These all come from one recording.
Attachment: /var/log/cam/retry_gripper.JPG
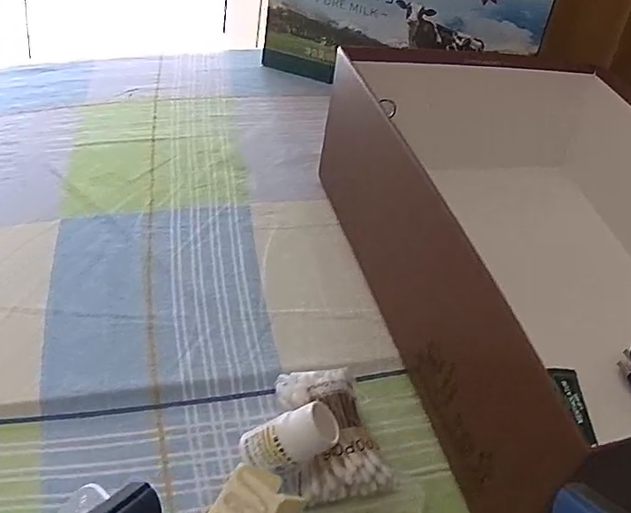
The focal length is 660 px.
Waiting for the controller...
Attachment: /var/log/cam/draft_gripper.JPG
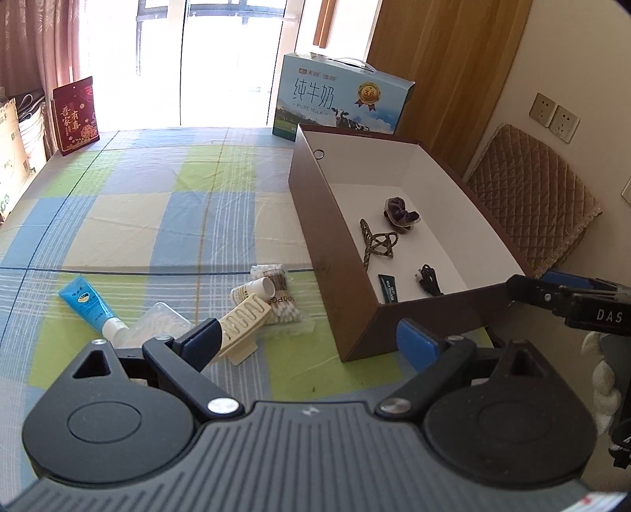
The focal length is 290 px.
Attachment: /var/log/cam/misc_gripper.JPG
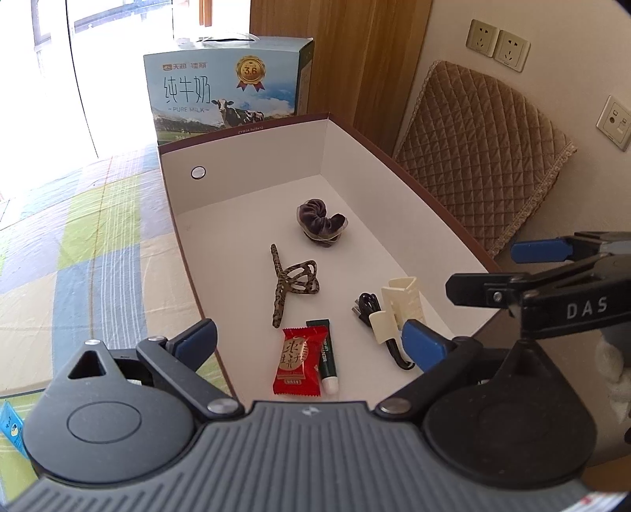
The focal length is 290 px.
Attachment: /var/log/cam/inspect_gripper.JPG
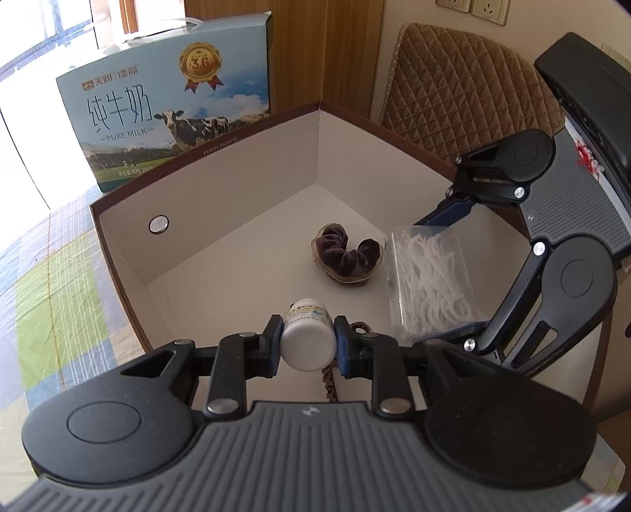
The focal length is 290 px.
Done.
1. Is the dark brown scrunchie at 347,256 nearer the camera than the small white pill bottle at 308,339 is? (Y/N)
N
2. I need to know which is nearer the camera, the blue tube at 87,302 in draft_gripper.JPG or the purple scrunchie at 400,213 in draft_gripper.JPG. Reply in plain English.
The blue tube is closest.
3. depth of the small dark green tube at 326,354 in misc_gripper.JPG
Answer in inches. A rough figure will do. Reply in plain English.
Depth: 11 inches.
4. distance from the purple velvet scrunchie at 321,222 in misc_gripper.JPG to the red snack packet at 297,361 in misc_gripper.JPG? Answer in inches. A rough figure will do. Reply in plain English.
That's roughly 7 inches.
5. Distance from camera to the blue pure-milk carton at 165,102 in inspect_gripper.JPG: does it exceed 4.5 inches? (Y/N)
Y
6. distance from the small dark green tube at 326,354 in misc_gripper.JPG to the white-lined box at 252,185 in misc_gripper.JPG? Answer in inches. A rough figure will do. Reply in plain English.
About 11 inches apart.
